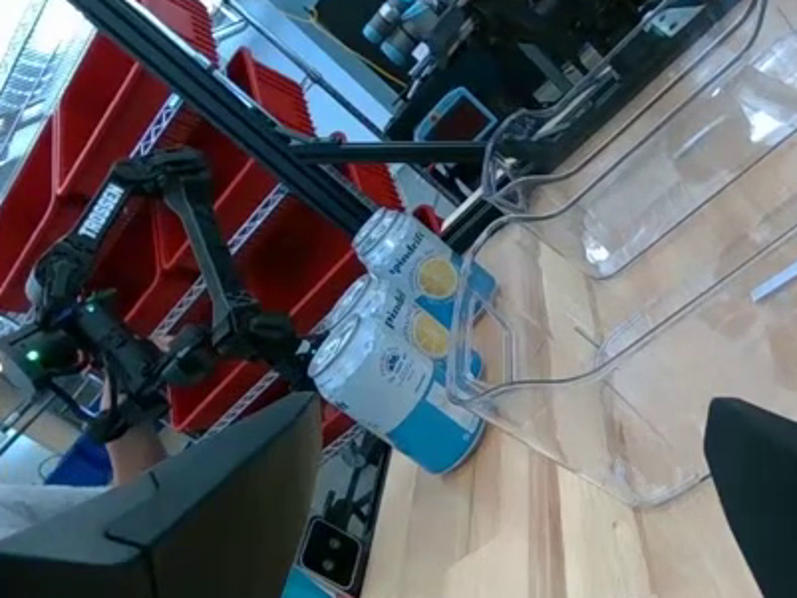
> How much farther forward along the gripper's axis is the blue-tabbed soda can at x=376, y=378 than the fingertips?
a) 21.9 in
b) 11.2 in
b
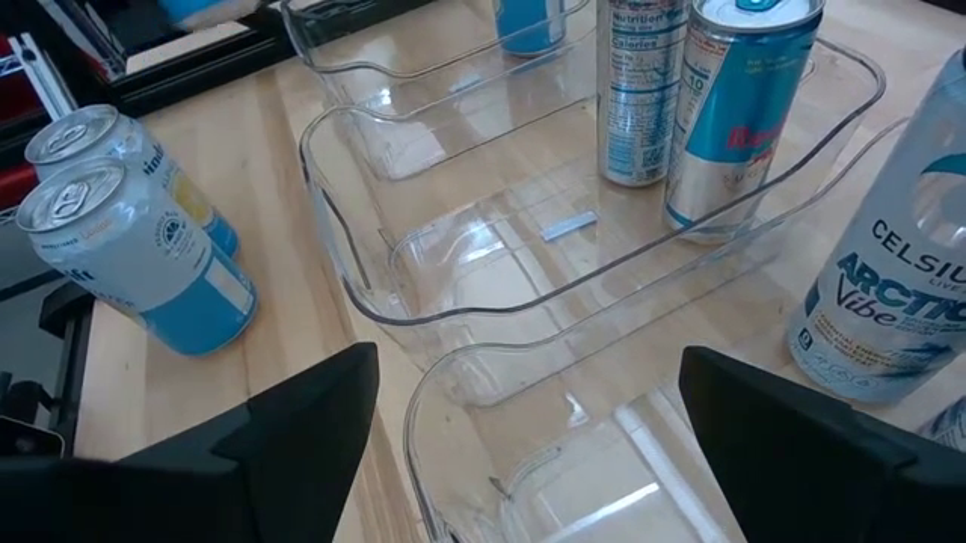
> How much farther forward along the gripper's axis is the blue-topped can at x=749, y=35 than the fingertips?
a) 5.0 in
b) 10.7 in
a
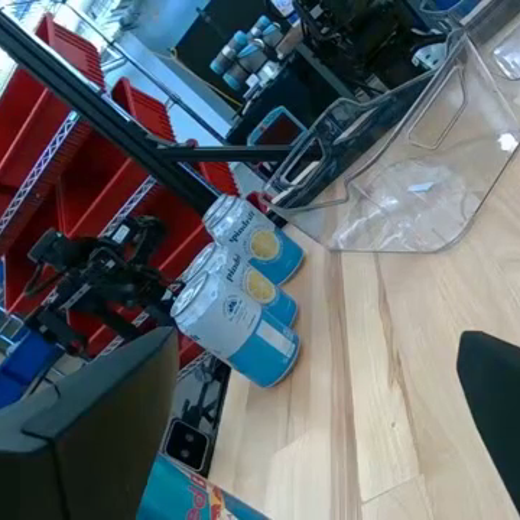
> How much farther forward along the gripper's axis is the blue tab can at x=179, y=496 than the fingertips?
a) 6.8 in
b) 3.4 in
b
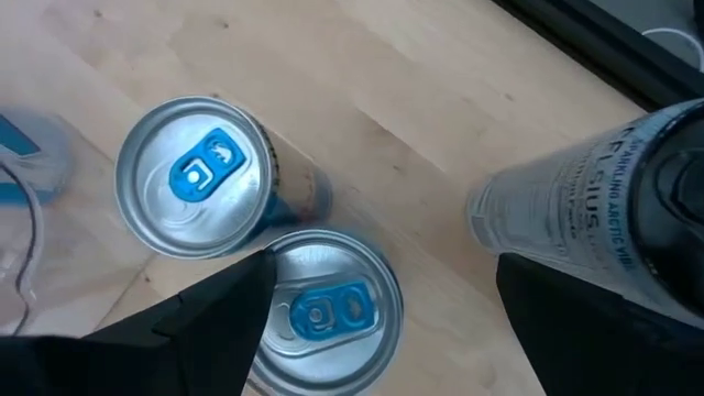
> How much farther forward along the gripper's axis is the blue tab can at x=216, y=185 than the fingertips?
0.4 in.
